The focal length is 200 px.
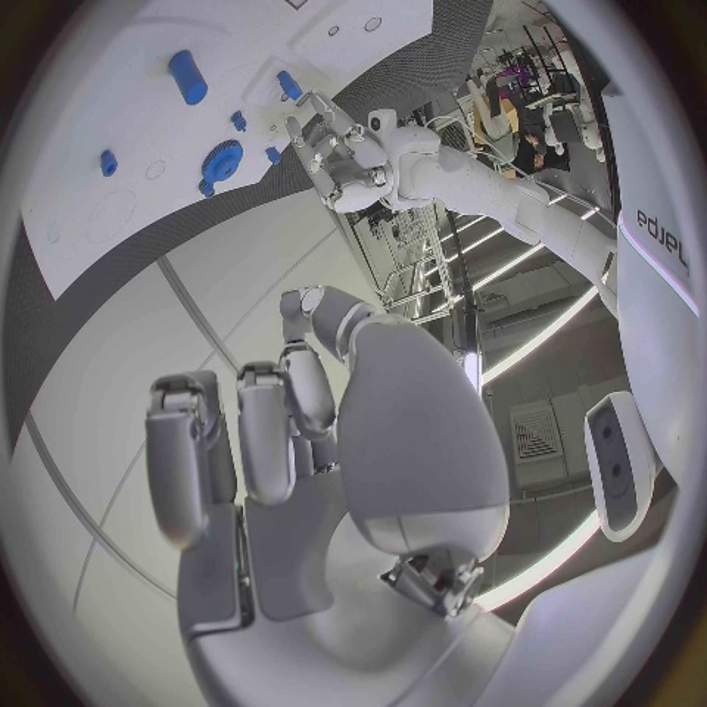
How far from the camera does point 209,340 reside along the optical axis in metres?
0.886

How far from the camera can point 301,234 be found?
1.306m

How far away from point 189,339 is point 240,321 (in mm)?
298

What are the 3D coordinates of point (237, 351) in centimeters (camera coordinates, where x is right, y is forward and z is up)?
(-60.6, 100.0, 1.0)

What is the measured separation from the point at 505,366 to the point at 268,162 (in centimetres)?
223.7

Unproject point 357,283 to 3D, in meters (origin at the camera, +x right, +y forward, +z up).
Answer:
(0.085, 1.692, 0.491)

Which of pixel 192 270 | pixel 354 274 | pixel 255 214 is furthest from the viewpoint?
pixel 354 274

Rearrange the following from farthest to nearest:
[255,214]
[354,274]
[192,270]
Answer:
[354,274] → [255,214] → [192,270]

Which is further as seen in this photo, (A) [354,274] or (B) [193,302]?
(A) [354,274]

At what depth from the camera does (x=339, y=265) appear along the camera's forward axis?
1569 millimetres

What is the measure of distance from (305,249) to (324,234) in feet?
0.725

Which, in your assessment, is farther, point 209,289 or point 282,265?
point 282,265

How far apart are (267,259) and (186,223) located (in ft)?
3.136

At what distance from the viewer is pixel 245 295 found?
3.394 feet

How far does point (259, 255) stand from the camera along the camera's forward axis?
3.607 ft

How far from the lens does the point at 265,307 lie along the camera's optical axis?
1133mm

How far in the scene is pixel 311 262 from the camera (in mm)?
1387

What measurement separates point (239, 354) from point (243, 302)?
237 millimetres

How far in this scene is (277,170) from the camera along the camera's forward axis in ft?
1.153

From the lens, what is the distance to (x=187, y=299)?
2.621ft

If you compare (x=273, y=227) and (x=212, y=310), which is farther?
(x=273, y=227)

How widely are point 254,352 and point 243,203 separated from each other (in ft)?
2.632

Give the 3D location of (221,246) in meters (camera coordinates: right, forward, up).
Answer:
(-0.709, 0.925, 0.482)
